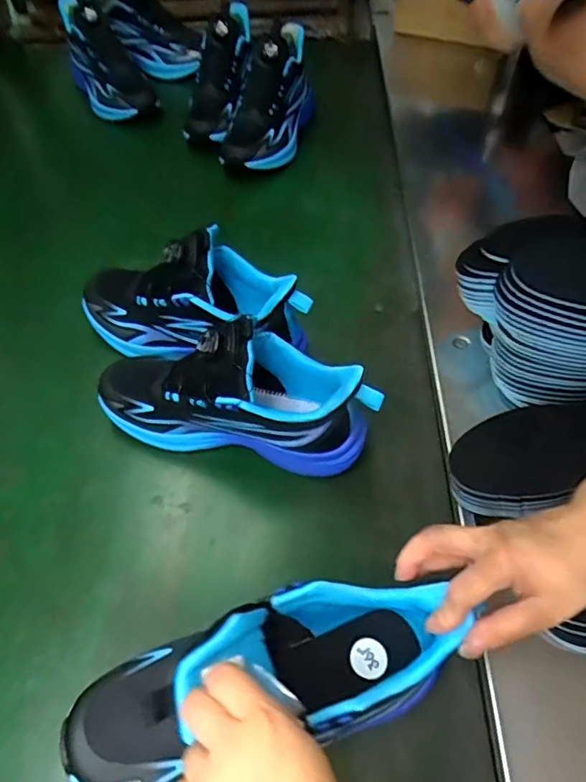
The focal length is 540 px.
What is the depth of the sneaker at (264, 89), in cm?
82.9
